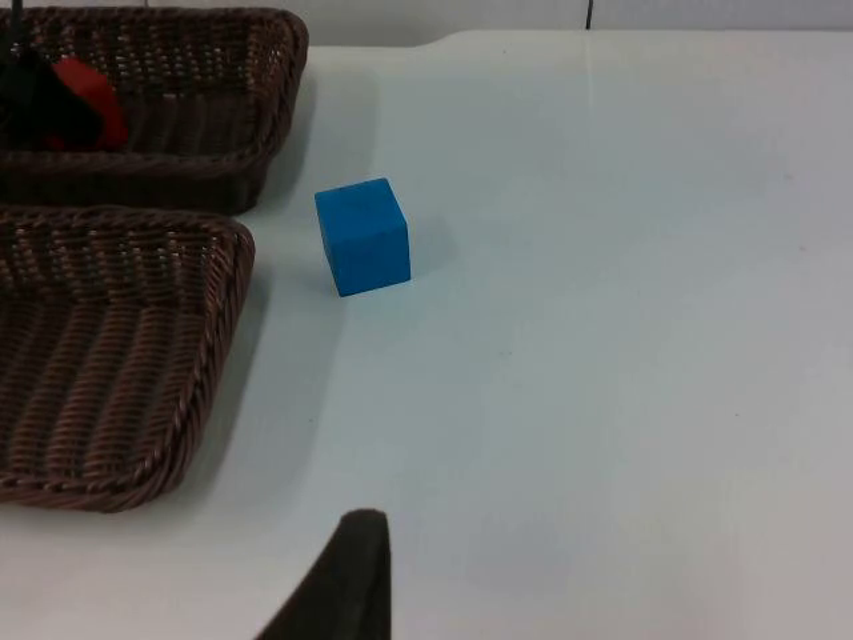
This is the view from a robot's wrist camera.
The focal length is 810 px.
Is the breadth of the blue cube at column 363, row 236 smaller than 1.5in?
No
Work out how far the blue cube at column 363, row 236 is from the camera's viewpoint. Roughly is fine.
About 19in
What is the distance between the camera and the red cube at column 92, row 90? Roughly is fine.
About 22in
